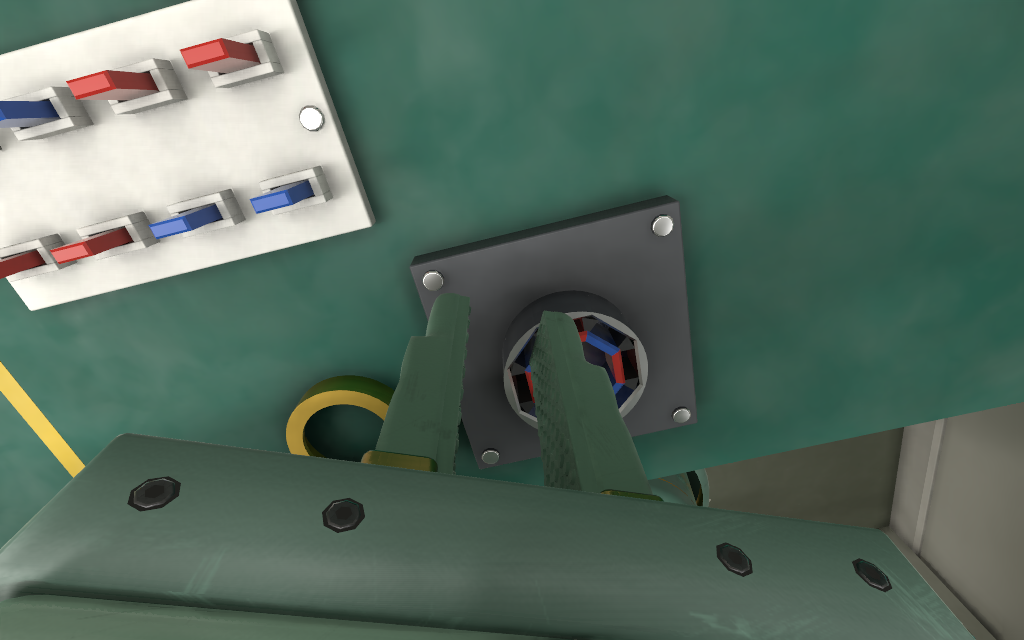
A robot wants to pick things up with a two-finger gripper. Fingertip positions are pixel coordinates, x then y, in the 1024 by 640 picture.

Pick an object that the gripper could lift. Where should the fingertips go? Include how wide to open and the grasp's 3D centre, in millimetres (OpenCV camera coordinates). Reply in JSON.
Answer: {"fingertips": [[179, 166], [225, 259]], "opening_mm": 35, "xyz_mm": [-115, -39, 175]}

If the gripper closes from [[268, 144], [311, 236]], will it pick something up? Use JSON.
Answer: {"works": true}

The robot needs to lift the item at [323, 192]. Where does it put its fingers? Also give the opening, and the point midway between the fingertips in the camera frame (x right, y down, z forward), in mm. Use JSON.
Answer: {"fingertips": [[271, 141], [313, 237]], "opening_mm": 36, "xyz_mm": [-80, -47, 172]}

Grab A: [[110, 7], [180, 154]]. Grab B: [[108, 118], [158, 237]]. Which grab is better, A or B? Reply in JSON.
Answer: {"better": "A", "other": "finger_hits_object"}

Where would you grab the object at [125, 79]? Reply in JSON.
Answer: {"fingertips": [[110, 26], [166, 142]]}

